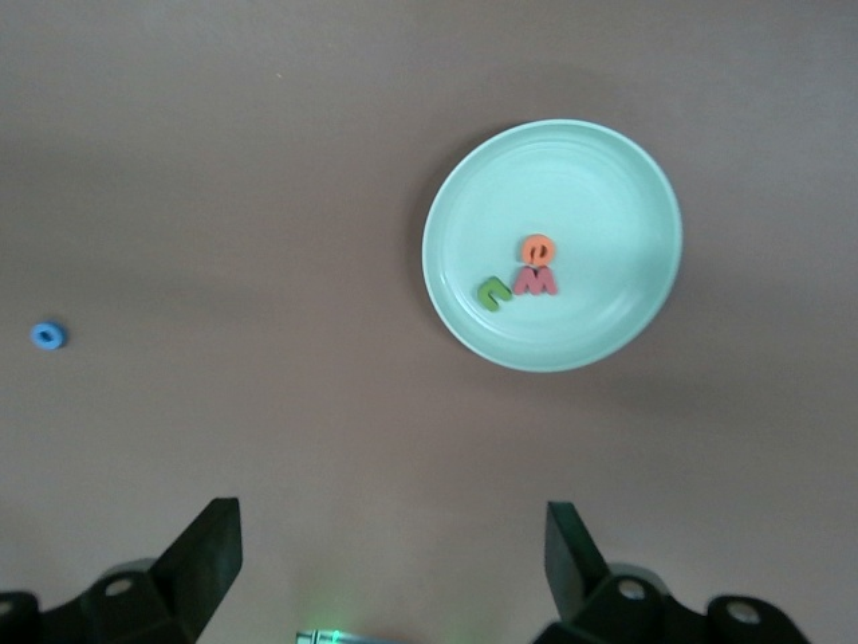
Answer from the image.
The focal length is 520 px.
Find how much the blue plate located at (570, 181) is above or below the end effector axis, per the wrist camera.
up by 14.1 centimeters
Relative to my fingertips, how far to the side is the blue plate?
right by 12.0 centimeters
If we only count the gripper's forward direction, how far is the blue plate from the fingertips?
25.3 centimeters
